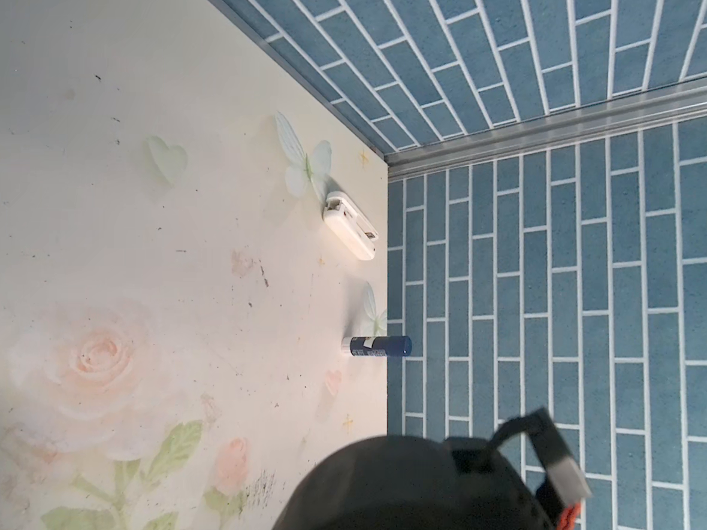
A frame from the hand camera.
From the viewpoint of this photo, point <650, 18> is 43.4cm away.
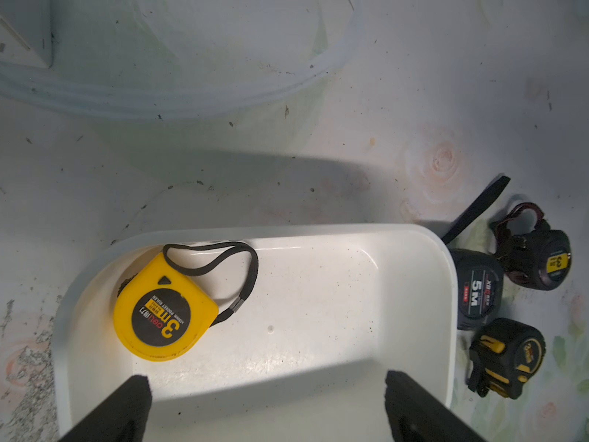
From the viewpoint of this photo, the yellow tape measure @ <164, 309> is 14.5cm away.
